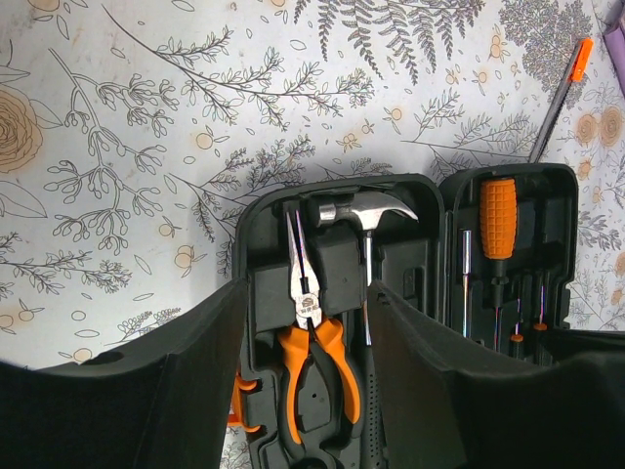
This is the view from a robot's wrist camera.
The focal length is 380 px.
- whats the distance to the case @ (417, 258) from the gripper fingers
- Roughly 13.3 centimetres.
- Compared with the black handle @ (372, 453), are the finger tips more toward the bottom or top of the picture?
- The finger tips are closer to the top edge than the black handle @ (372, 453).
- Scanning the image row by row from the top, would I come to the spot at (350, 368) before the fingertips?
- No.
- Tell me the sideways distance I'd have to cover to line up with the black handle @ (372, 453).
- About 4.7 centimetres right.
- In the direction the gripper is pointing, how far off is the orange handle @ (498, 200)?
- Approximately 12.3 centimetres.
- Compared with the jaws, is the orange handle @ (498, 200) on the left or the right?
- That's right.
